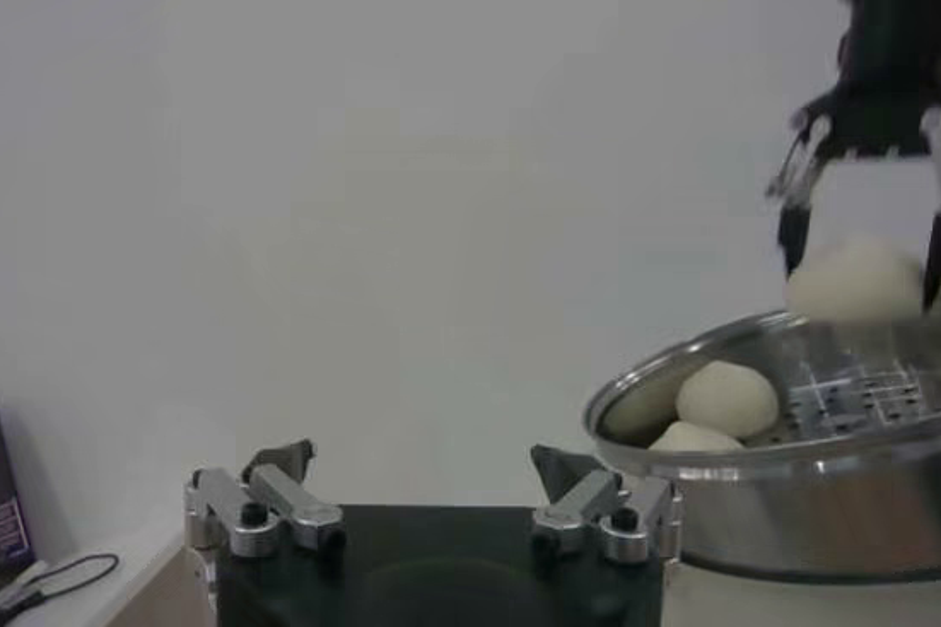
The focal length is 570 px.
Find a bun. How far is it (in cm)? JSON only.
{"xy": [859, 279], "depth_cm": 35.2}
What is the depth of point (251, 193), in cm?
76.2
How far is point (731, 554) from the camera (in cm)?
31.0
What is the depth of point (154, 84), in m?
0.77
